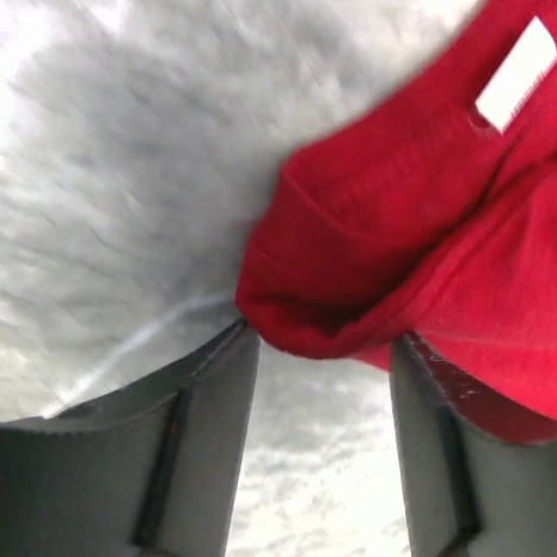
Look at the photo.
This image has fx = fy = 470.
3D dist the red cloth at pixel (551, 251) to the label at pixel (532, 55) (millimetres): 63
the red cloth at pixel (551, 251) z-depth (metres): 0.159
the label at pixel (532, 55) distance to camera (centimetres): 13.0
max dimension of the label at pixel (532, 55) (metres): 0.029
